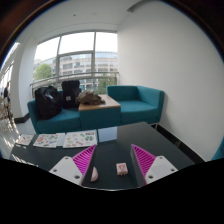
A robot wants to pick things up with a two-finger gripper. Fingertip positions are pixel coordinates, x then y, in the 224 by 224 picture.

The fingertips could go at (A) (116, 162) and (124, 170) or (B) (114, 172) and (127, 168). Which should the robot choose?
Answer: B

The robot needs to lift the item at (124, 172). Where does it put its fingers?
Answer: [[114, 170], [128, 169]]

